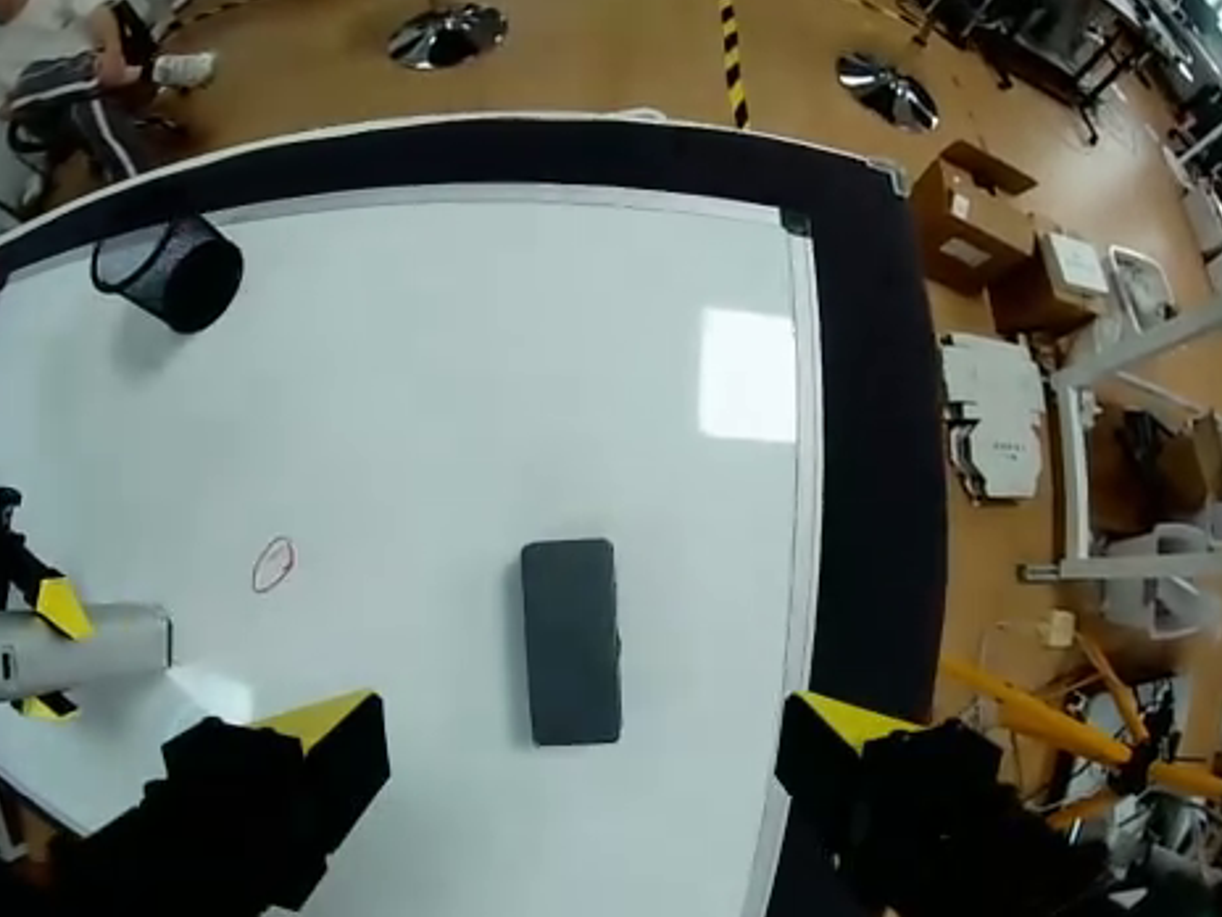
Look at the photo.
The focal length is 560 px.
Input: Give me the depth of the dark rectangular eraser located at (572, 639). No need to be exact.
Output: 28 centimeters.
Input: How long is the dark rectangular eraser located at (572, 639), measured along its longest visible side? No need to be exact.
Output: 11 centimeters.
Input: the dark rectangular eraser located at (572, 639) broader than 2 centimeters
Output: Yes.
